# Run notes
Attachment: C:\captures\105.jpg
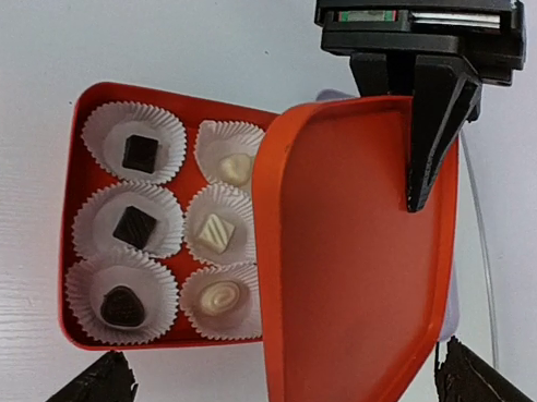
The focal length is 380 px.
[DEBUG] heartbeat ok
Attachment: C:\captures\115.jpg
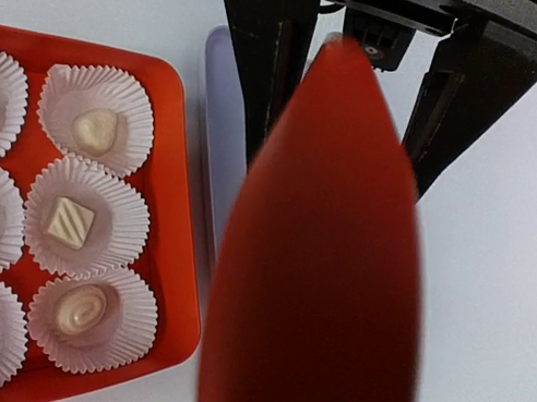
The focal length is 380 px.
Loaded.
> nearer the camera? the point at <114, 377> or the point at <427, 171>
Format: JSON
{"answer": "point at <427, 171>"}
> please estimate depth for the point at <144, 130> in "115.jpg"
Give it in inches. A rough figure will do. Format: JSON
{"answer_in": 9}
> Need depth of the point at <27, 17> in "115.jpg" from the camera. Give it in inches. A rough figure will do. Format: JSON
{"answer_in": 8}
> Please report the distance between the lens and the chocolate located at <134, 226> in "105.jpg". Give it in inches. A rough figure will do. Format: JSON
{"answer_in": 11}
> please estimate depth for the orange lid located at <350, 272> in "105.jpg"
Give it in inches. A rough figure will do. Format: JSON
{"answer_in": 5}
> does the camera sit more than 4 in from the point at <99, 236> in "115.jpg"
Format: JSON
{"answer": true}
